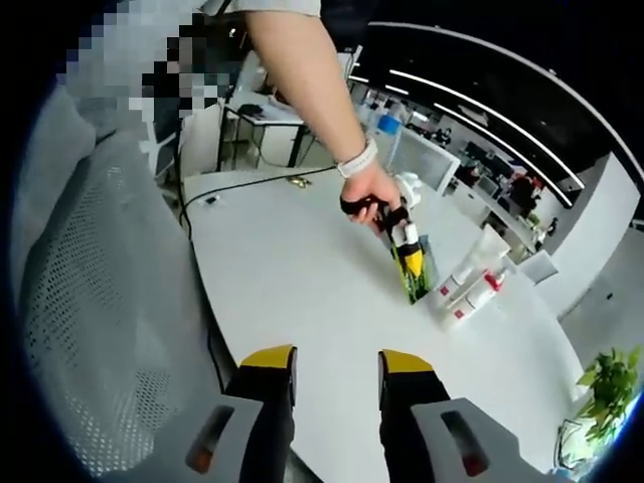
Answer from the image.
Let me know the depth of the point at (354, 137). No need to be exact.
About 26 centimetres.
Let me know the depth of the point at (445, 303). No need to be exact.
About 34 centimetres.
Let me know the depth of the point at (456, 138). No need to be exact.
About 426 centimetres.
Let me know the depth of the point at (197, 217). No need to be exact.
About 33 centimetres.
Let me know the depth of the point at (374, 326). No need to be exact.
About 30 centimetres.
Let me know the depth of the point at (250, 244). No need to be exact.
About 34 centimetres.
